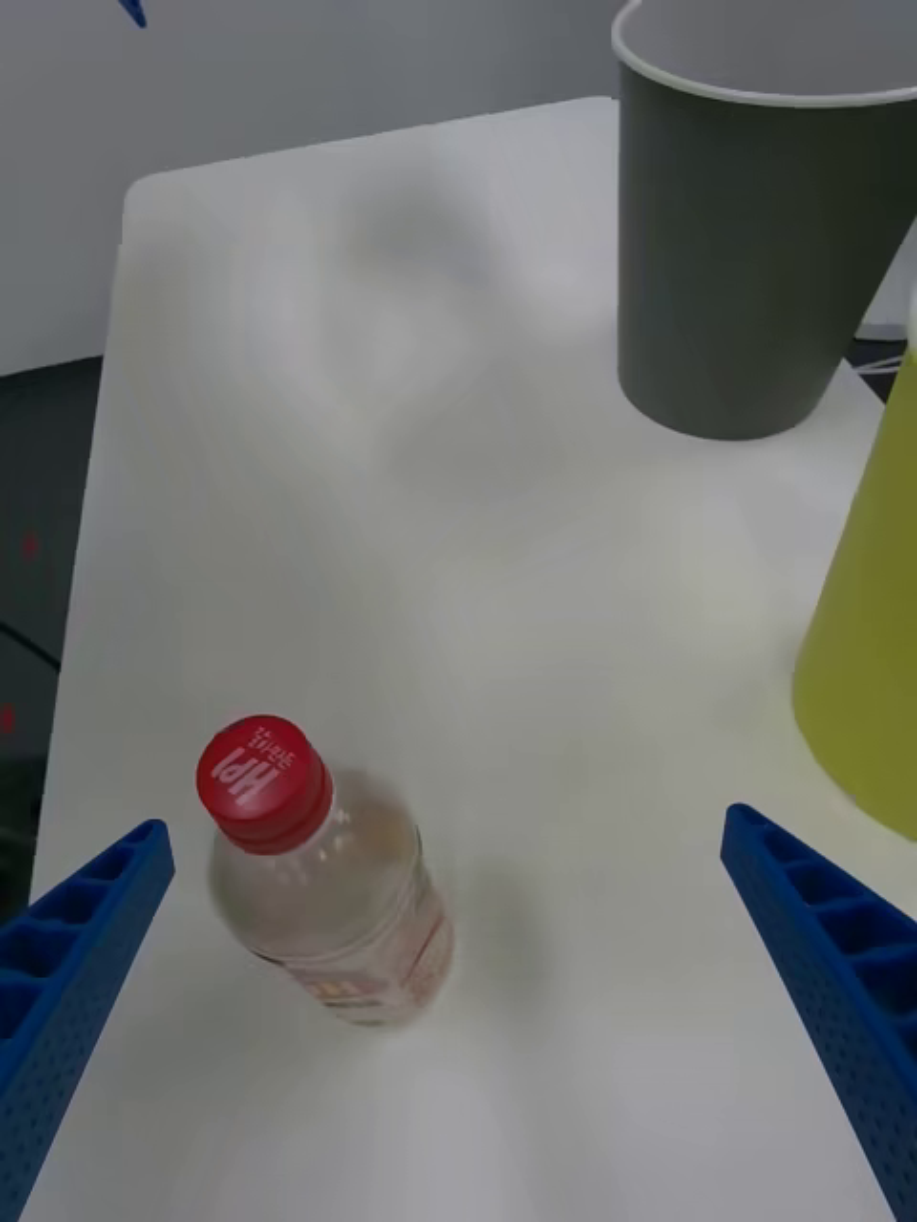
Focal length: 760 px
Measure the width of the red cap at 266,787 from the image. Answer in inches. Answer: 1.2 in.
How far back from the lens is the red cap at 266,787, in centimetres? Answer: 18.6 cm.
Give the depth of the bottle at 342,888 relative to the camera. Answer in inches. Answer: 8.3 in.
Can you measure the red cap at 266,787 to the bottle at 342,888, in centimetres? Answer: 4.6 cm.
